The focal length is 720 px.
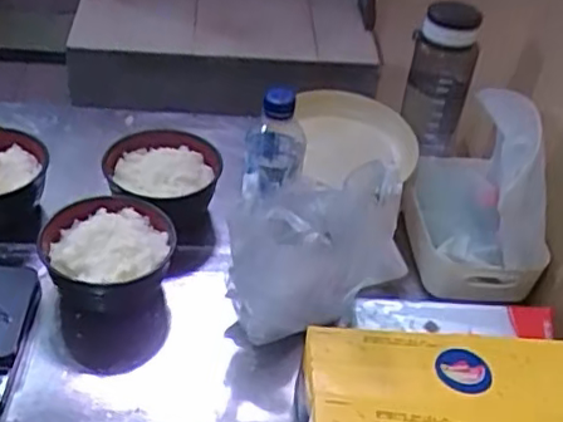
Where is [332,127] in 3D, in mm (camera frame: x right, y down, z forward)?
(68, -112, 966)

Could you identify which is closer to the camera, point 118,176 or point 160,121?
point 118,176

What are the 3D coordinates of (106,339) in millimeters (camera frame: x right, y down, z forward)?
(-178, 131, 719)

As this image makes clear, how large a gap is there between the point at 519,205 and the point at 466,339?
16.7 cm

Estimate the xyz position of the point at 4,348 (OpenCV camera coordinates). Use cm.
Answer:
(-27.1, 13.4, 68.6)

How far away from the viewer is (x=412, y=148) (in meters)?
0.95

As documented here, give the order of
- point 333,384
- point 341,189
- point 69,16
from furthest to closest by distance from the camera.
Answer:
point 69,16, point 341,189, point 333,384

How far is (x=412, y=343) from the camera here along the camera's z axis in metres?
0.67

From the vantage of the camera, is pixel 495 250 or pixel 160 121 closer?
pixel 495 250

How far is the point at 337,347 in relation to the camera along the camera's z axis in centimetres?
66.3

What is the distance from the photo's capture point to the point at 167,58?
1.65 metres

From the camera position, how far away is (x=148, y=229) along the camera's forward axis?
0.79m

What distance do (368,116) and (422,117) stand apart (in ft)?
0.23

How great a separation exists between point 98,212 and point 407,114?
0.42 meters

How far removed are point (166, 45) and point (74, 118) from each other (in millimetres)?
711

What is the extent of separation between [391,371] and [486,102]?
0.35 m

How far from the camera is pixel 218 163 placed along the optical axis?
2.883 feet

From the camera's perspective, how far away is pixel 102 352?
708 millimetres

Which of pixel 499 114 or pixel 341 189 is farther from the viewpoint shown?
pixel 499 114

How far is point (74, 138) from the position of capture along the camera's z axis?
98.7 centimetres

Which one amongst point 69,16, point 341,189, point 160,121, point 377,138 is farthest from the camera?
point 69,16

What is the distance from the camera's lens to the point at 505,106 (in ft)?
2.69

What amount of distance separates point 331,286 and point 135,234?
0.730 ft
